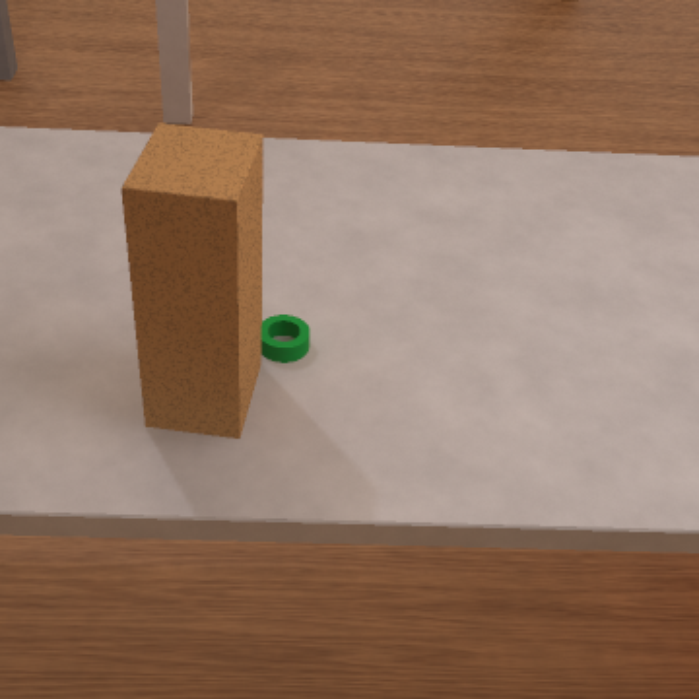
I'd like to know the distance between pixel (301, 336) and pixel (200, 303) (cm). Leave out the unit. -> 19
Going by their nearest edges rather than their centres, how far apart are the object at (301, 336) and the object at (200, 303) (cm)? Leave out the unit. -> 1
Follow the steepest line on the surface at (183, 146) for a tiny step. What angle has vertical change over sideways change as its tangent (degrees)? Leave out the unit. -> 0
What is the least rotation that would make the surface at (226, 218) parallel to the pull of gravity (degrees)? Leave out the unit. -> 0
